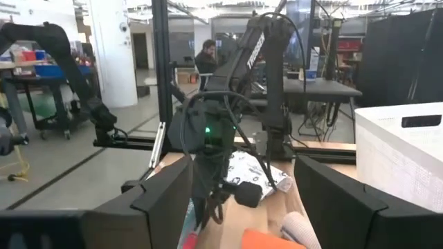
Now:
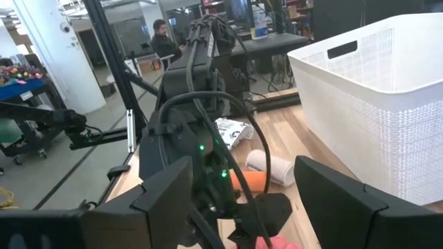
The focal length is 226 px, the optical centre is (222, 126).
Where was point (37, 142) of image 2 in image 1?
[66, 122]
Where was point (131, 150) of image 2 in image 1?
[152, 165]
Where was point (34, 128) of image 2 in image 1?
[68, 109]
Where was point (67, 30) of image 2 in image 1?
[124, 30]
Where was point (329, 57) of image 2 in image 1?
[403, 125]
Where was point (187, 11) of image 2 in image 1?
[234, 37]
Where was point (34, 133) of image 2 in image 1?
[66, 114]
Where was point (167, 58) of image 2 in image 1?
[206, 75]
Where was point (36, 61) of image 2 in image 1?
[89, 50]
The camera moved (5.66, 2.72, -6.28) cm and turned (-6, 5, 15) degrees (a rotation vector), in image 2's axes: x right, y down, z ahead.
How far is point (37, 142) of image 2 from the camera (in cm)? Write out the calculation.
Same point in image 1: (66, 122)
Lens distortion: small
Corrected for the turn = (66, 122) rotated by (6, -5, -15) degrees = (37, 143)
Parallax in y = 143 - 142 = 1 px, too small to triangulate
Estimated depth ≈ 285.9 cm
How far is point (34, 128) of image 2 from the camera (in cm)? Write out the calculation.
Same point in image 1: (68, 109)
Lens distortion: small
Corrected for the turn = (68, 109) rotated by (6, -5, -15) degrees = (34, 130)
Parallax in y = 130 - 128 = 2 px, too small to triangulate
Estimated depth ≈ 295.5 cm
